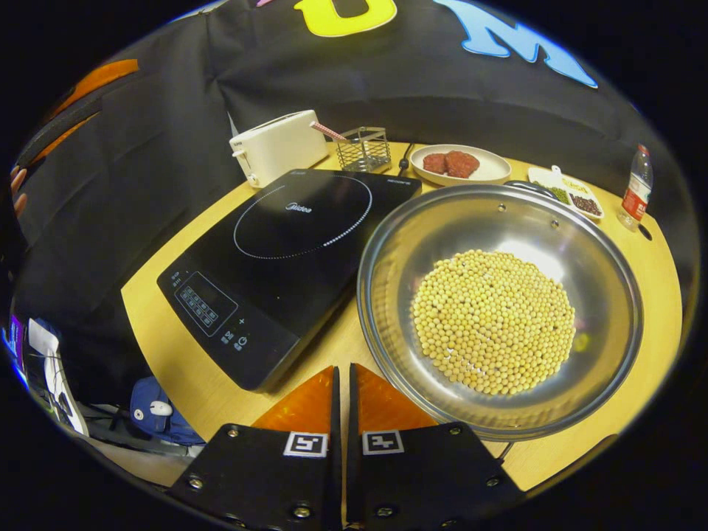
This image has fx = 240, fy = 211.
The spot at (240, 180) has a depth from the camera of 879 mm.
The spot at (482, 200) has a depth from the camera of 227 mm.
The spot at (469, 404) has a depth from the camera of 137 mm.
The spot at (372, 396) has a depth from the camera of 102 mm.
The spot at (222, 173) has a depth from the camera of 850 mm.
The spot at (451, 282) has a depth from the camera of 222 mm.
